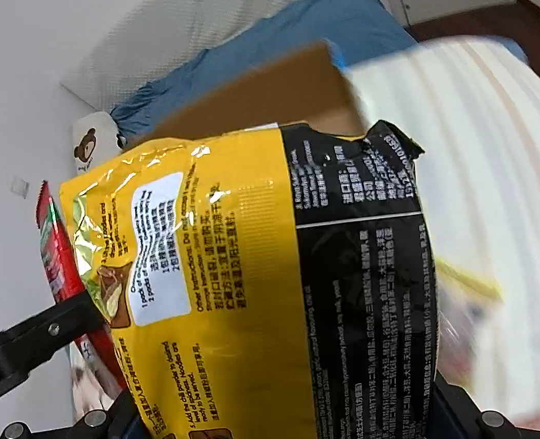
Input: Which is the more distant of point column 61, row 71 and point column 384, row 306?
Output: point column 61, row 71
Input: Depth check: which is nearer the camera, point column 388, row 33 or point column 391, row 337?
Output: point column 391, row 337
Input: Need to know the nearer one: point column 242, row 266 or point column 535, row 309.
Output: point column 242, row 266
Input: I want to know how far point column 535, row 309 is from point column 388, row 33. Use millimetres. Roughly is fine. Write numbers in words.
Output: nine hundred forty-one millimetres
Input: Please report the distance between the lens and point column 363, row 362. Use millimetres. Roughly is fine. Write numbers in words.
Output: sixty-seven millimetres
Input: How far off is point column 242, row 266 from point column 384, row 306 in millimetres? Roughly is fine. Write numbers in words.
Output: thirty-three millimetres
